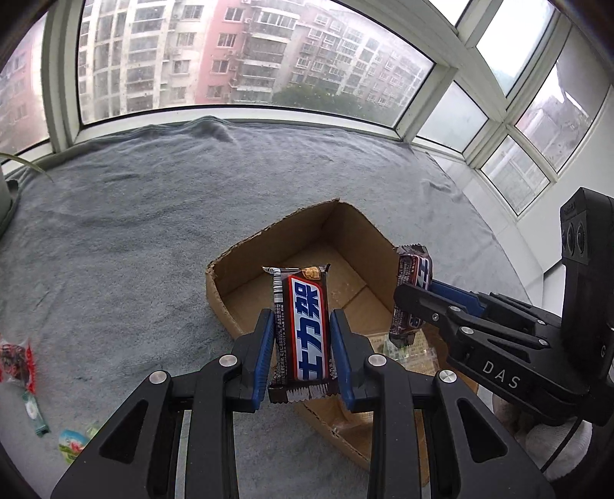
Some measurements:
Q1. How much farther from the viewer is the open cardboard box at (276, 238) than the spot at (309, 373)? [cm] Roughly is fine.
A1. 11

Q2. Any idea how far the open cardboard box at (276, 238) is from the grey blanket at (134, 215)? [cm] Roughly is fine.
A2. 17

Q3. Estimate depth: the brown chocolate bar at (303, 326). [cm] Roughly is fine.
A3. 11

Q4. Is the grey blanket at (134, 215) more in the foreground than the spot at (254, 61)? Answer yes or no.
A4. Yes

